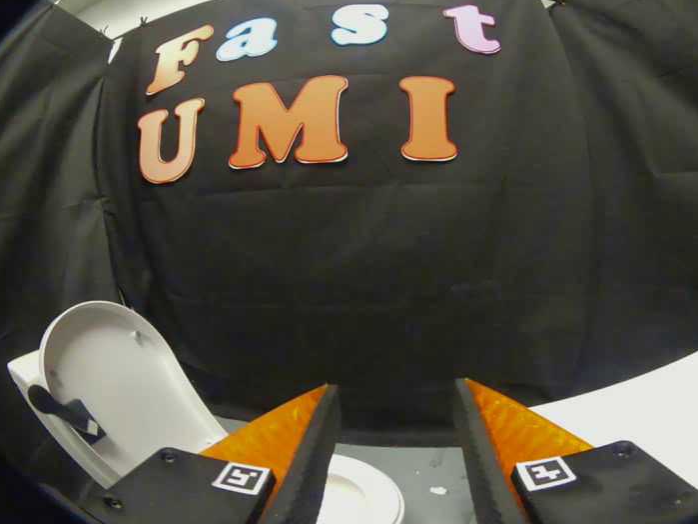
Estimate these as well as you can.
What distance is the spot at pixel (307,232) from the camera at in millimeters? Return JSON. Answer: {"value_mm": 1022}
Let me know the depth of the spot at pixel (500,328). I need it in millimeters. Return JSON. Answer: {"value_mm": 970}
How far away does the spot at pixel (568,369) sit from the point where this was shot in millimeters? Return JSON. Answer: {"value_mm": 936}
